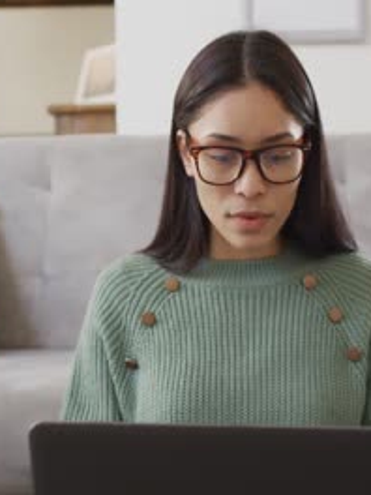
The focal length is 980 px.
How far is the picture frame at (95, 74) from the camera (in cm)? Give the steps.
Opposite edges: (95, 47), (95, 103)
True span ≈ 18.1 cm
Span in pixels = 103 - 47 = 56 px
Depth = focal length * true span / span in pixels = 980 * 18.1 / 56 = 316.8 cm
